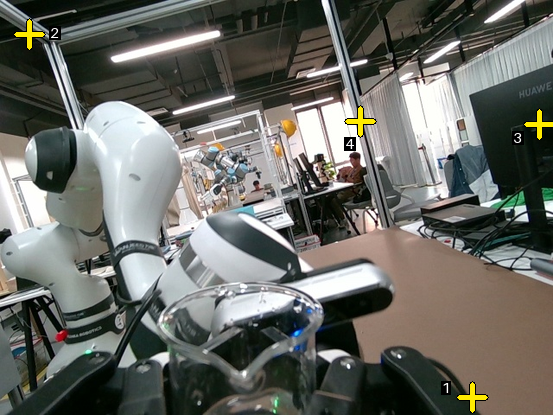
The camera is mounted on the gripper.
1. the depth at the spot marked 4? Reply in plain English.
The camera is separated from the spot marked 4 by 140.7 cm.
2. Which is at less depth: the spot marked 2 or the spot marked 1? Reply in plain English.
Between the spot marked 2 and the spot marked 1, the one closer to the camera is the spot marked 1.
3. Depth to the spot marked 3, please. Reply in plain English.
The distance between the camera and the spot marked 3 comes out to 85.0 cm.
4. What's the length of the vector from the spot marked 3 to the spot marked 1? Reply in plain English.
Taking depth into account, the spot marked 3 and the spot marked 1 are 73.7 cm apart.
